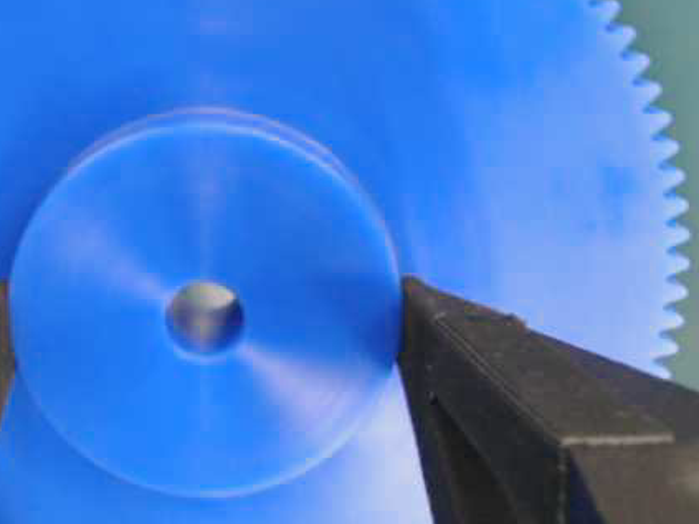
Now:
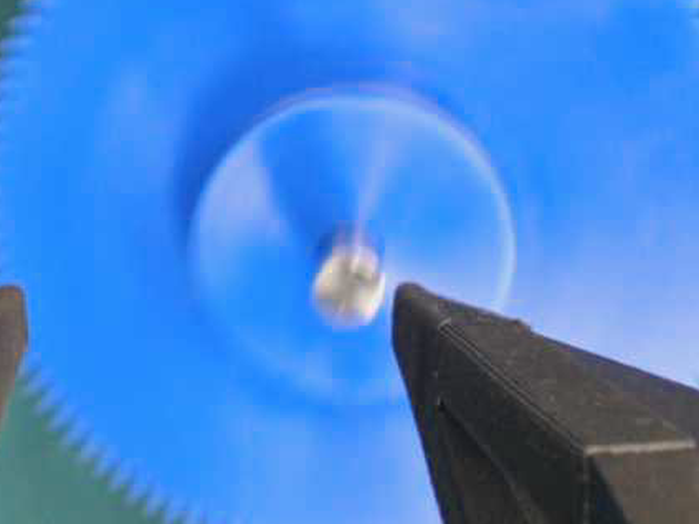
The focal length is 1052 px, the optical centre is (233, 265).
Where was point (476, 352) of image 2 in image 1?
on the gripper
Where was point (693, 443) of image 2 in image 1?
on the gripper
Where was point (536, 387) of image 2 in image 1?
on the gripper
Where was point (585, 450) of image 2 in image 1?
on the gripper
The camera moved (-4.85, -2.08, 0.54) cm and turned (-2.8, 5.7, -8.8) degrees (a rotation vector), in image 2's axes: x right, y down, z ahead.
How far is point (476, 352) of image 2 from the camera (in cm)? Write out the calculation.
In image 1: it moves with the camera, so can't triangulate
Depth ≈ 12.3 cm
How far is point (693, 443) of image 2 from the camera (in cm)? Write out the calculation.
In image 1: it moves with the camera, so can't triangulate
Depth ≈ 9.3 cm
